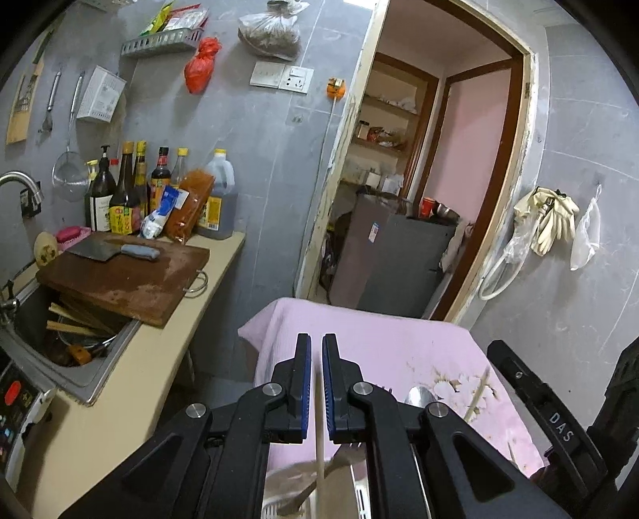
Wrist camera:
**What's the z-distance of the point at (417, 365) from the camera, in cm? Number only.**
41.3

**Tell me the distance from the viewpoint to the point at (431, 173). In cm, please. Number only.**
163.5

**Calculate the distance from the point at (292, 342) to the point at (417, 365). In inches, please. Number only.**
9.3

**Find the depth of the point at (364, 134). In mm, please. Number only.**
1745

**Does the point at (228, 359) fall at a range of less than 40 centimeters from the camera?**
No

